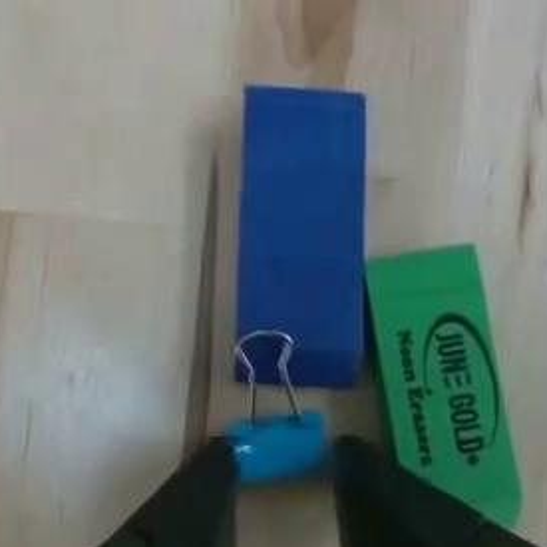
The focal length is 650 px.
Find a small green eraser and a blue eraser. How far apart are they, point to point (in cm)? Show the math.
Small green eraser: at (428, 305), depth ≈ 10.0 cm
Blue eraser: at (301, 247), depth ≈ 9.9 cm
Offset in the image plane ≈ 2.2 cm
Depth offset = 10.0 - 9.9 = 0.1 cm
Total distance = √(offset in the image plane² + depth offset²) = √(2.2² + 0.1²) = 2.2 cm
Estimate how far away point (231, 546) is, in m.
0.090
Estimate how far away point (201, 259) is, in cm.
10.5
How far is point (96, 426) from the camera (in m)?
0.103
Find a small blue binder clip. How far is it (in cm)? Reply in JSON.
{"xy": [277, 444], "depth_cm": 10.0}
